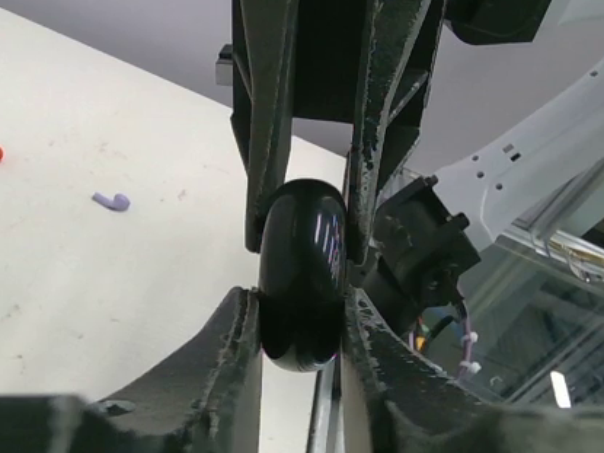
Operator: Is the black case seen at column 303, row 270 positioned less than 2 inches from the arm's fingertips? Return a boolean.
Robot: true
